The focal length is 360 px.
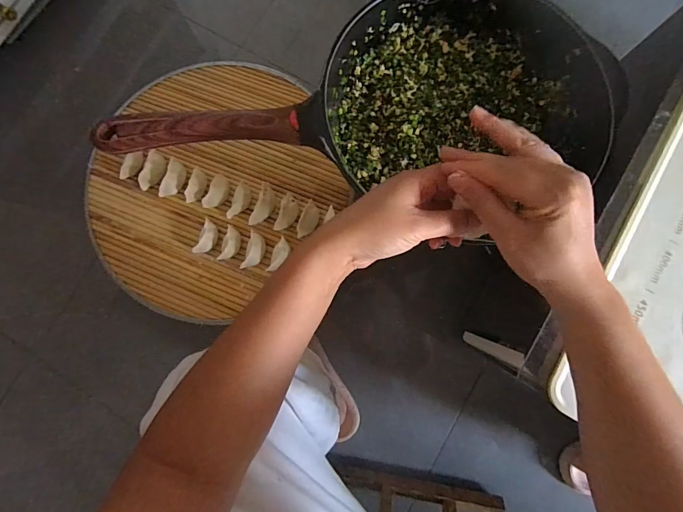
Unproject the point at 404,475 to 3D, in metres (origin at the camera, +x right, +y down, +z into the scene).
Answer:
(0.104, 0.361, 0.611)

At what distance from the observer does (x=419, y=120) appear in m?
0.391

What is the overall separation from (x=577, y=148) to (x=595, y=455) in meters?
0.312

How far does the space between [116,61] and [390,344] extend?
0.801 m

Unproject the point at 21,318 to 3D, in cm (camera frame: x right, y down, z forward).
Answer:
(-54.9, 10.6, 62.0)

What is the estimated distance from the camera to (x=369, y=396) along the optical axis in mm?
644

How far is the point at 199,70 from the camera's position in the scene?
0.576 metres

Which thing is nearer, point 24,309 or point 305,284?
point 305,284

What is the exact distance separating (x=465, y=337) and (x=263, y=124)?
0.409 metres

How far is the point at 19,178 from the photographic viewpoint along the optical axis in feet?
2.088

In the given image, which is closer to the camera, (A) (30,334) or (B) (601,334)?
(B) (601,334)

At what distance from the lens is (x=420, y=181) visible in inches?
10.06

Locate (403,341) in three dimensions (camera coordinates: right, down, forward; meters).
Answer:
(0.114, 0.154, 0.665)

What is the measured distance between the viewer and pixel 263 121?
34.0 centimetres

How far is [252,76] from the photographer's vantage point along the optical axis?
58.4cm

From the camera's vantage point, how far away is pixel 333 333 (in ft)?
2.167

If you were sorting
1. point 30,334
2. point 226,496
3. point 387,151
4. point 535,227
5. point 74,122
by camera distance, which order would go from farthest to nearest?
1. point 74,122
2. point 30,334
3. point 387,151
4. point 226,496
5. point 535,227

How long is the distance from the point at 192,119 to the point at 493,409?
2.043ft

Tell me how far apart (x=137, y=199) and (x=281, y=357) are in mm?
426

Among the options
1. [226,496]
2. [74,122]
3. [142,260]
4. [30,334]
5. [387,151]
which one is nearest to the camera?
[226,496]

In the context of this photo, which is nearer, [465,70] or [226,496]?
[226,496]

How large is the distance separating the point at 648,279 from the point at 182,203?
57.1cm

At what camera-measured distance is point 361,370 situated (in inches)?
25.79
